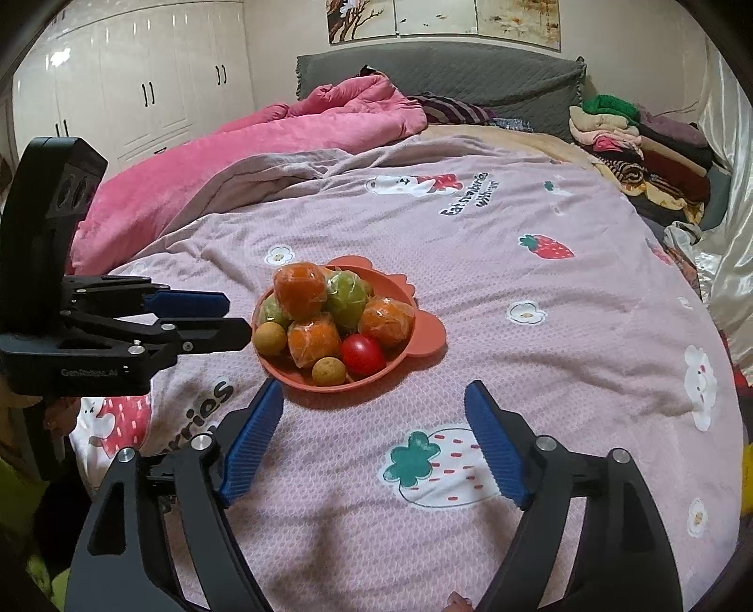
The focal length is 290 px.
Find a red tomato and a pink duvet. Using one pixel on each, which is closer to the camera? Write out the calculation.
Red tomato: pixel (363, 353), depth ≈ 19.9 cm
Pink duvet: pixel (292, 141), depth ≈ 53.2 cm
Comparison: 19.9 < 53.2
Closer: red tomato
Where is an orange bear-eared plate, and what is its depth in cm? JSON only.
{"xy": [423, 336], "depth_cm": 20.3}
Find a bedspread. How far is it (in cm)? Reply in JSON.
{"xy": [540, 366], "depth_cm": 18.3}
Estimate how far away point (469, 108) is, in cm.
128.1
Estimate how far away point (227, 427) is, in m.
0.077
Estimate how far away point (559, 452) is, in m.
0.063
